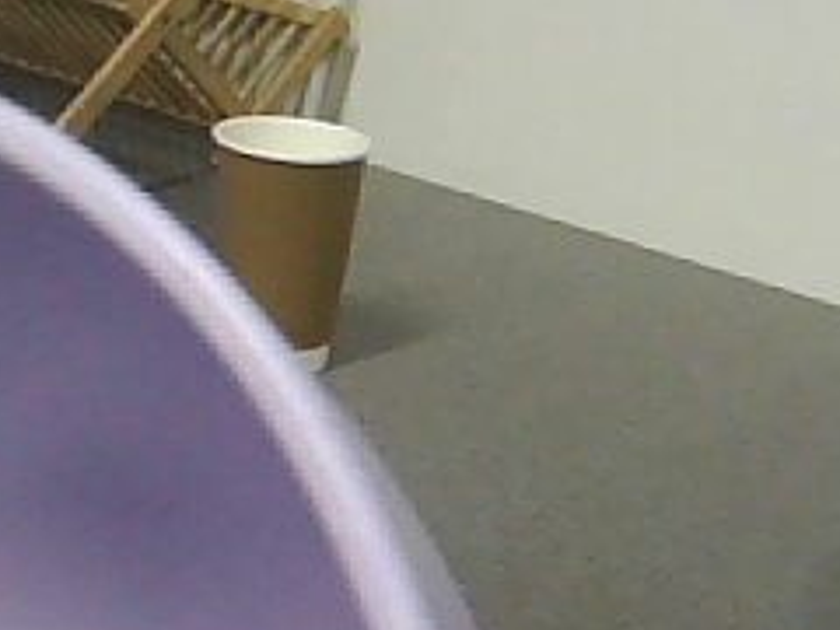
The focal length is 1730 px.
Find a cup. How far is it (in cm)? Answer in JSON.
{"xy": [288, 166], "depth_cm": 93.5}
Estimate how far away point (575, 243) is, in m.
1.334
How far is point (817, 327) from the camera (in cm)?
120.6
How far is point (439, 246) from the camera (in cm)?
128.0
